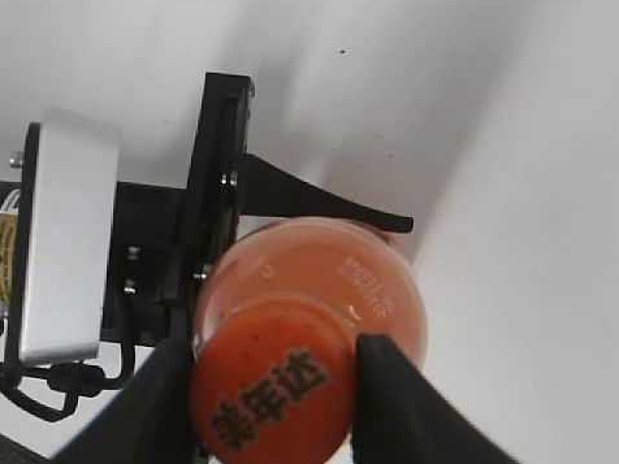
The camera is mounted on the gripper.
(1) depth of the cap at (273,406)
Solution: 0.110 meters
